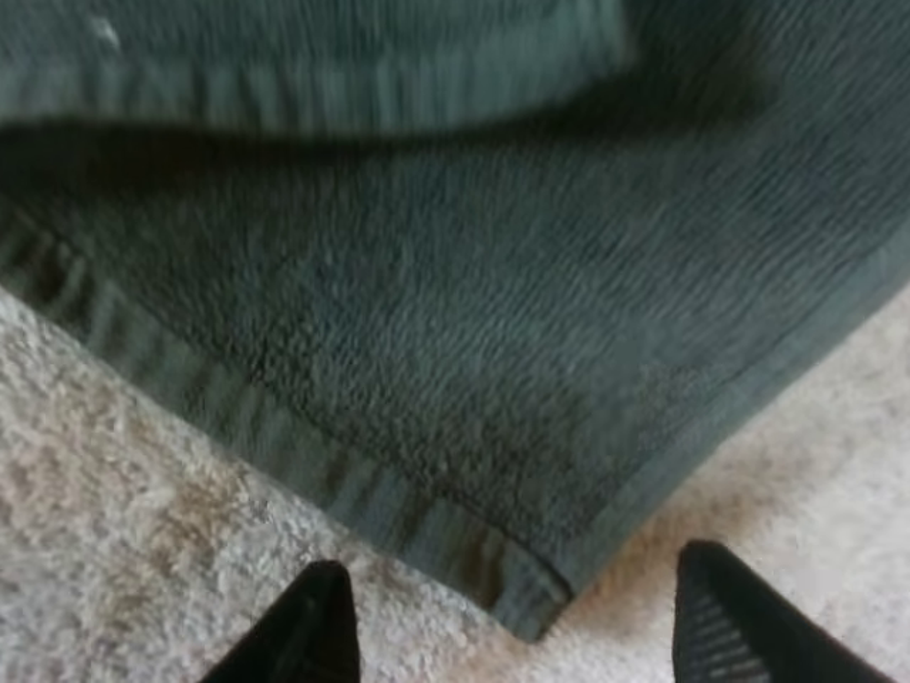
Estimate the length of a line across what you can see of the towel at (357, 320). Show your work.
Physical size ≈ 14.8 cm
Endpoints: (50, 320), (863, 320)
Size in pixels = 863 - 50 = 813 px
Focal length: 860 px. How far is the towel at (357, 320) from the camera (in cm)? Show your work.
Depth = focal length · physical size / size in pixels = 860 · 14.8 / 813 = 15.7 cm
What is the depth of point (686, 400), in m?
0.163
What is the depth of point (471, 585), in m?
0.165
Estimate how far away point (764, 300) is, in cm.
16.2
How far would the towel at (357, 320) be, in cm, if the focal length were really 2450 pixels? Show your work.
Depth = focal length · physical size / size in pixels = 2450 · 14.8 / 813 = 44.6 cm
